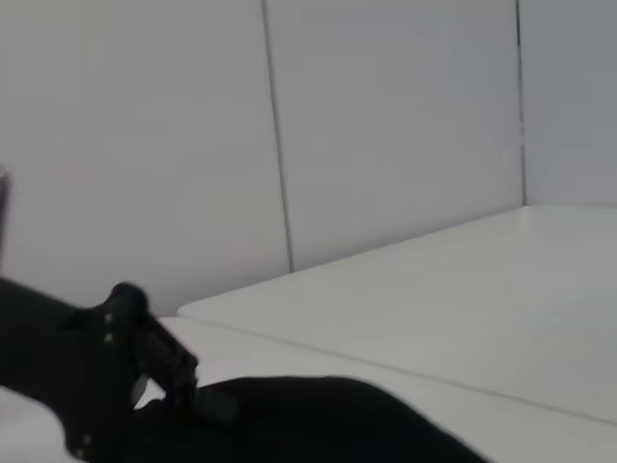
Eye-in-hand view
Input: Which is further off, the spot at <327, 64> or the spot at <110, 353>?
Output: spot at <327, 64>
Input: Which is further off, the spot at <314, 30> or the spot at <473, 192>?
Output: spot at <473, 192>
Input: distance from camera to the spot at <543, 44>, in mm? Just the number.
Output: 1236
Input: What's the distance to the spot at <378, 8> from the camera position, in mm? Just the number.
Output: 1106
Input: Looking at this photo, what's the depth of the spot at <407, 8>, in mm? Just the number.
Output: 1132
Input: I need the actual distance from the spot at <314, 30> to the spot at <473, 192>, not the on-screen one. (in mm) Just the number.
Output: 329
